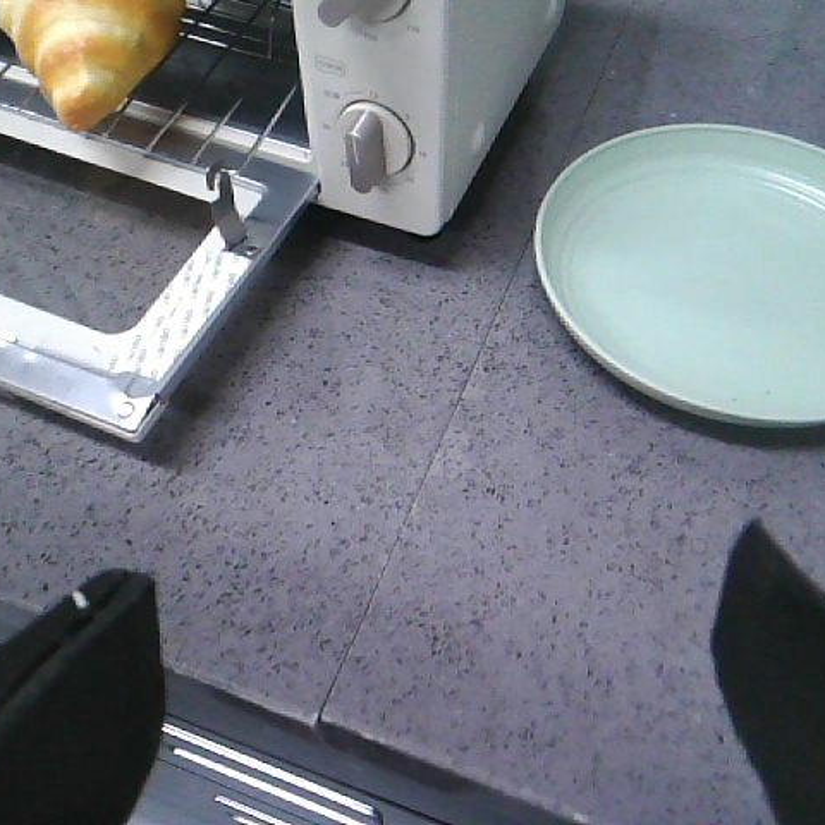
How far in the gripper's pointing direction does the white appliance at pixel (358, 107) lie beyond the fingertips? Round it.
28 cm
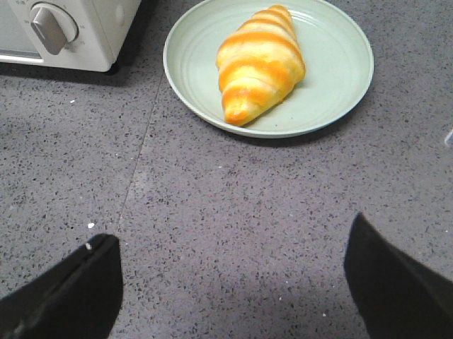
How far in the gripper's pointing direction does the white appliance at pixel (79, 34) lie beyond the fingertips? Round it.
20 cm
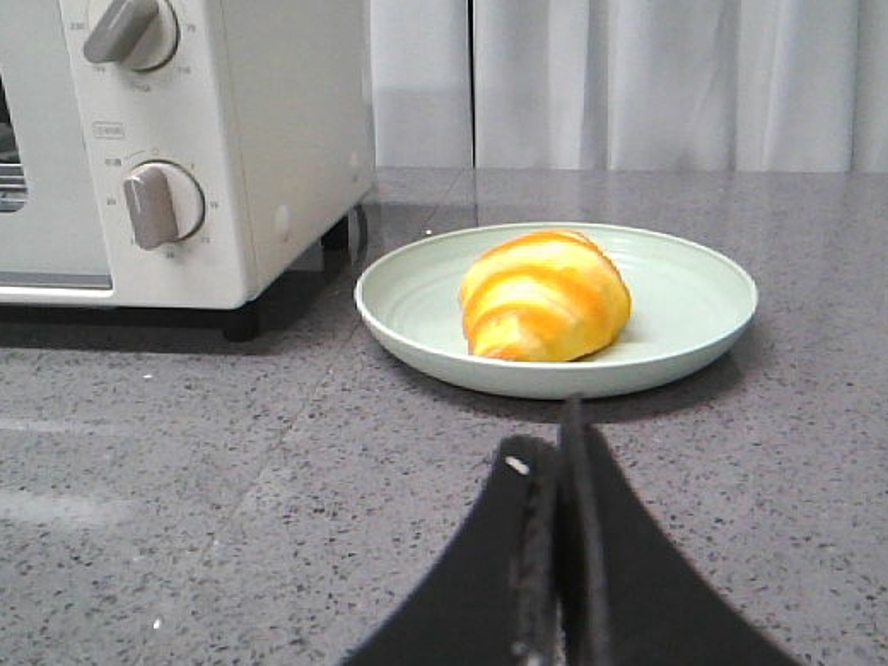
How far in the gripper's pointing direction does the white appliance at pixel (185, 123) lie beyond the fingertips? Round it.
25 cm
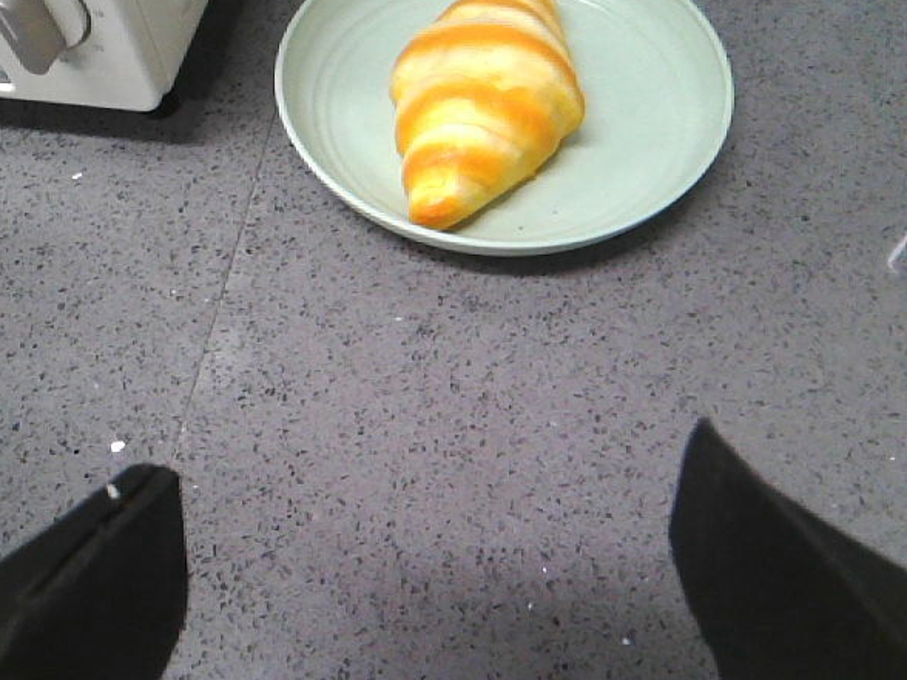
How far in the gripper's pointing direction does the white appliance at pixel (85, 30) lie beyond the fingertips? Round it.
20 cm
